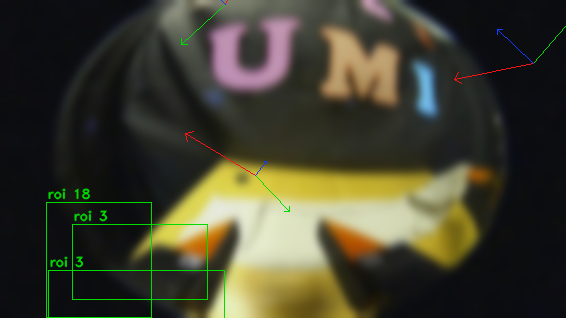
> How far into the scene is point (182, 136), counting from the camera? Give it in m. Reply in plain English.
The distance between the camera and point (182, 136) comes out to 0.523 m.
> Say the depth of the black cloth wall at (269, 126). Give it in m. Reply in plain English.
The camera depth at the black cloth wall at (269, 126) is 0.525 m.
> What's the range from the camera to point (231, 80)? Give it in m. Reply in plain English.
The estimated depth of point (231, 80) from the camera is 0.435 m.
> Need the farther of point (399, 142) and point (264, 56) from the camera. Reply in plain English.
Looking at point (399, 142) and point (264, 56), the one further back is point (399, 142).
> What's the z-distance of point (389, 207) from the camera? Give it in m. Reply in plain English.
Looking through the camera, point (389, 207) is about 0.377 m away.
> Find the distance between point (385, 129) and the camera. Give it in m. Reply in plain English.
In camera coordinates, point (385, 129) has a depth of 0.479 m.
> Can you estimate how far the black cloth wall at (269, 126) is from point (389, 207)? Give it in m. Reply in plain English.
The actual distance between point (389, 207) and the black cloth wall at (269, 126) is close to 0.510 m.
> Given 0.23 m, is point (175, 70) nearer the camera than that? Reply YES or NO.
NO
